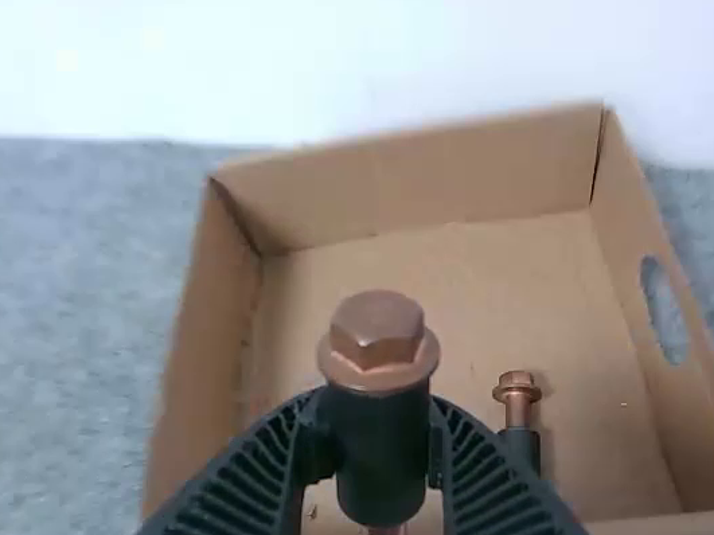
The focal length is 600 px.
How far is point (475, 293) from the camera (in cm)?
30.7
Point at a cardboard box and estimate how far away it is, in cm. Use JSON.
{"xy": [515, 223], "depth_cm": 32.7}
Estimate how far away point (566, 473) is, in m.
0.249
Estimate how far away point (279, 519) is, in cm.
9.0
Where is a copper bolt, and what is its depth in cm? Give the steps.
Pixel: (515, 389)
Edge pixels: (517, 371), (517, 426)
Span in pixels = 426 - 371 = 55 px
True span ≈ 2.3 cm
Distance = focal length · true span / span in pixels = 600 · 2.3 / 55 = 25.1 cm
